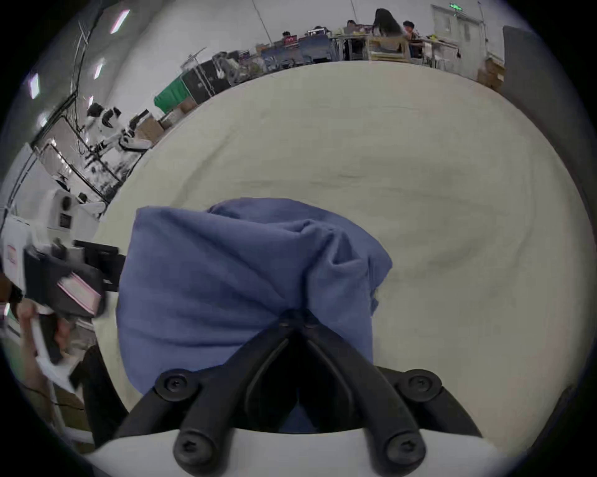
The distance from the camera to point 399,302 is 0.11 m.
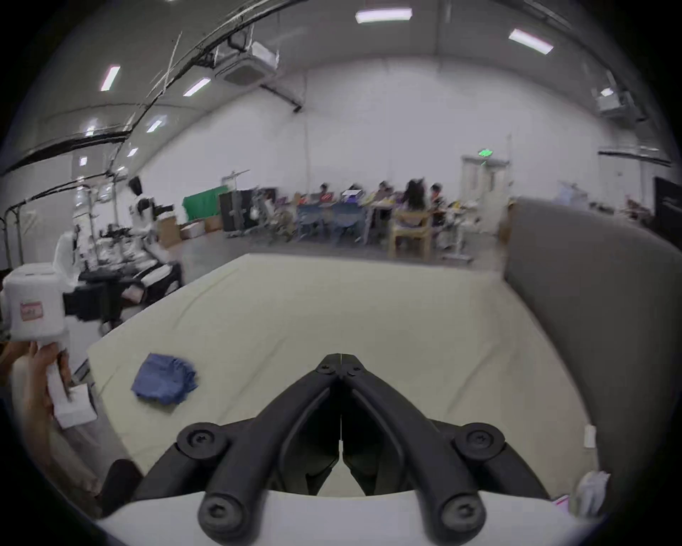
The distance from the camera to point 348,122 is 4.96 m.
